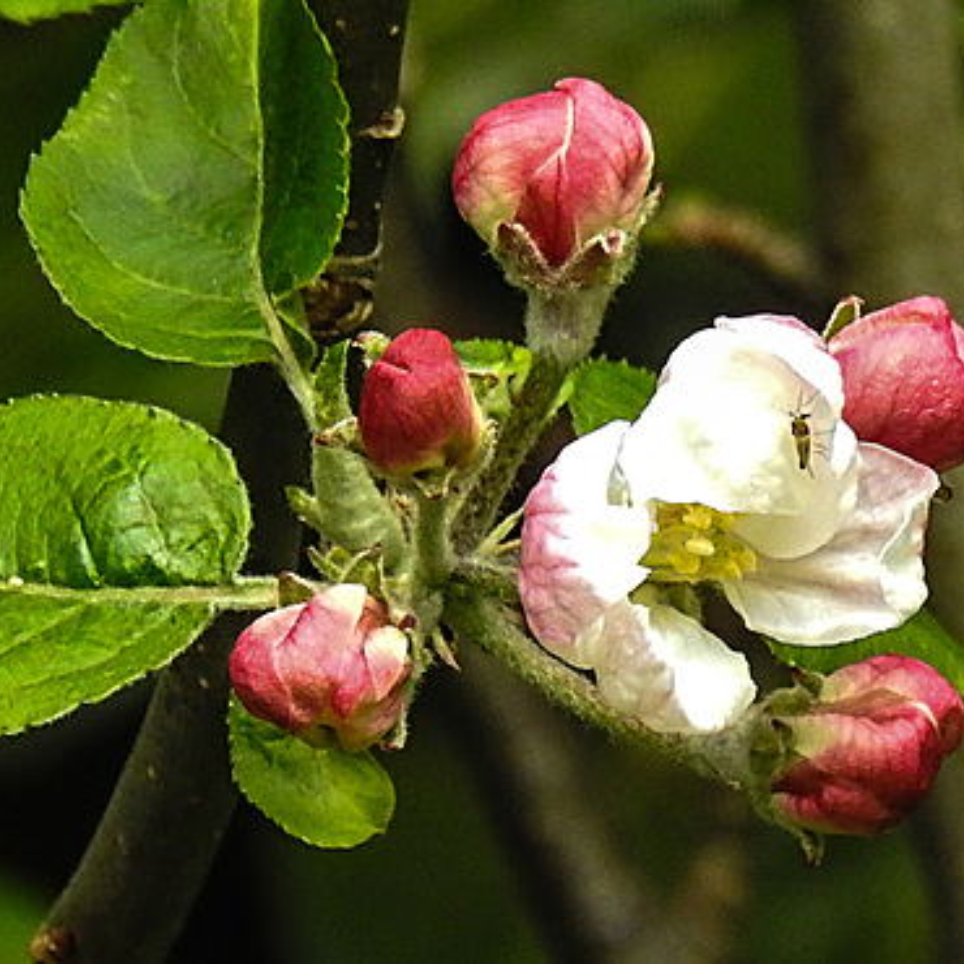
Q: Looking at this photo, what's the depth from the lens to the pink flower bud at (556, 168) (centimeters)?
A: 19.5 cm
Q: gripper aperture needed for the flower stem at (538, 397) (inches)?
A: 0.1 in
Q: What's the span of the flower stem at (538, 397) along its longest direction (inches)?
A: 0.7 in
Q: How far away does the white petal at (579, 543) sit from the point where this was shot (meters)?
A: 0.183 m
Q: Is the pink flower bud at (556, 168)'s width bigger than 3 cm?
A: no
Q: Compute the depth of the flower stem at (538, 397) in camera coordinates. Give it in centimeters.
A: 19.6 cm
